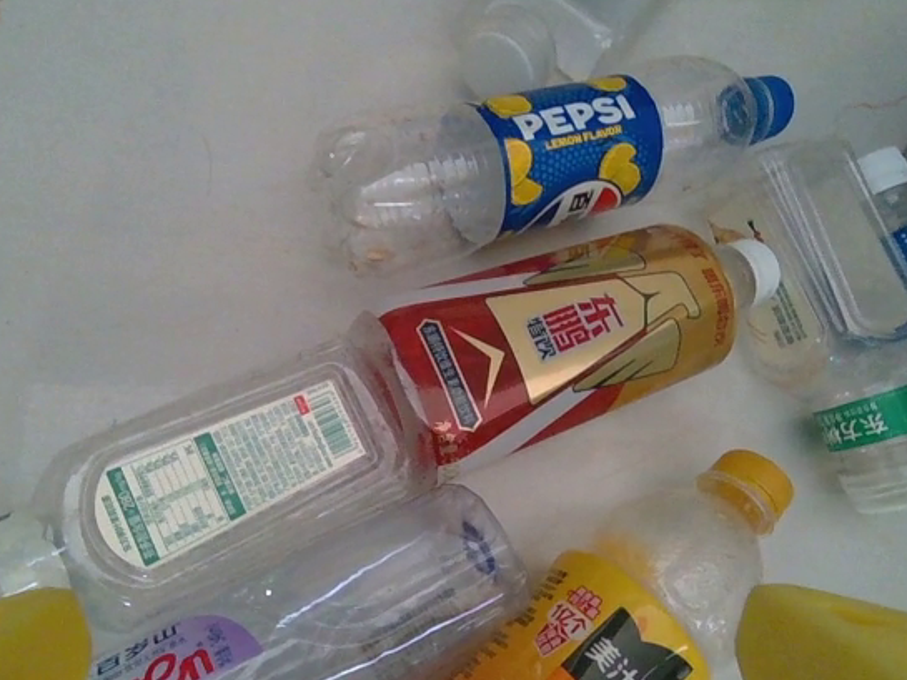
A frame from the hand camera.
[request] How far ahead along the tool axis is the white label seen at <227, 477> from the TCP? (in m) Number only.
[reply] 0.090
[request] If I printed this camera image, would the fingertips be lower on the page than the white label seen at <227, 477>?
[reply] yes
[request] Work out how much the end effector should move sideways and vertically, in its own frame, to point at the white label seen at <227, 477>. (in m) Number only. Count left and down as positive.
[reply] 0.053, 0.038
